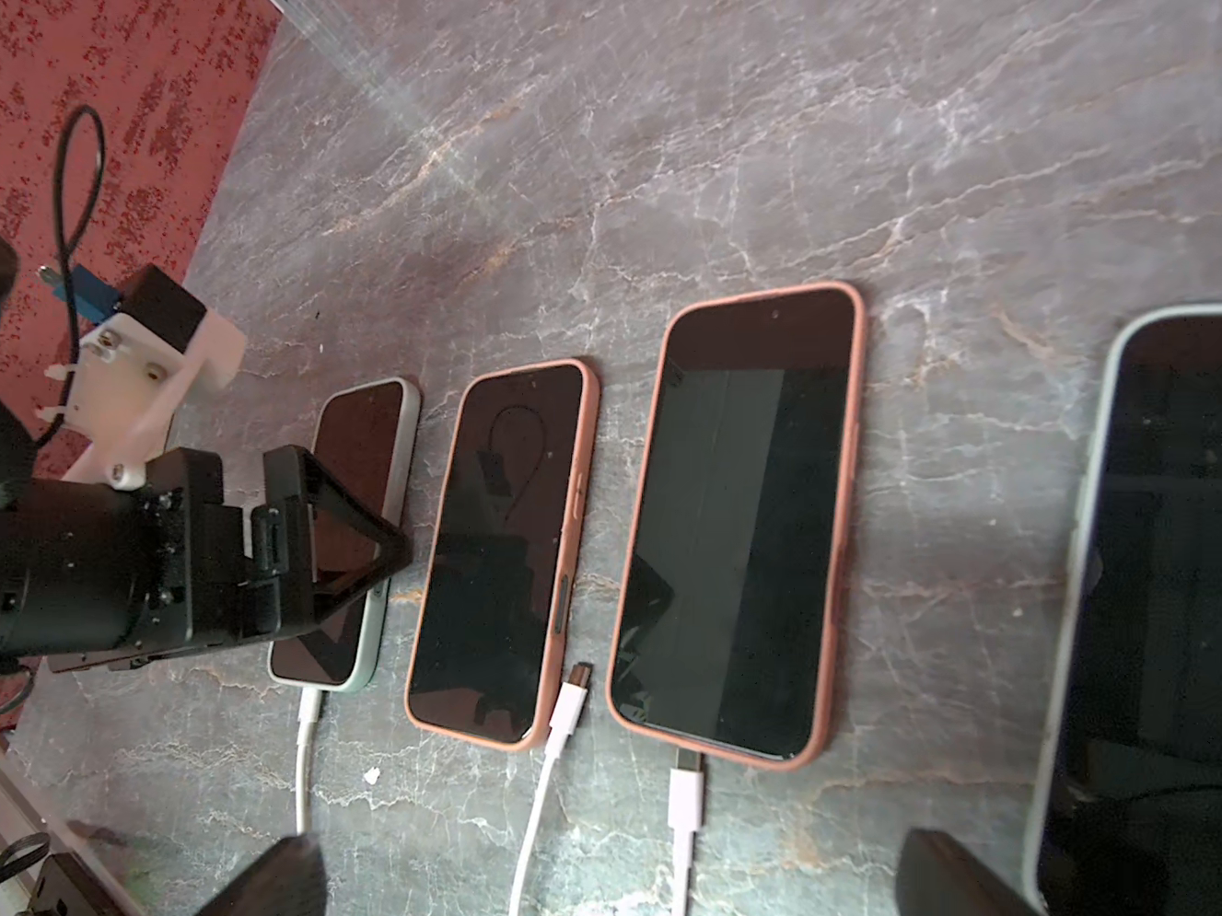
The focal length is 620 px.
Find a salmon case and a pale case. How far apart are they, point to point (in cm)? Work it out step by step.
Salmon case: at (504, 550), depth ~ 26.5 cm
Pale case: at (376, 618), depth ~ 30.1 cm
Offset across the image ~ 7.5 cm
Depth offset = 30.1 - 26.5 = 3.6 cm
Straight-line distance = sqrt(offset across the image**2 + depth offset**2) = sqrt(7.5**2 + 3.6**2) = 8.3 cm
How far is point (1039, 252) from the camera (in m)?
0.192
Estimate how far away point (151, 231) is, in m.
0.595
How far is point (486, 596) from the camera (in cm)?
26.4
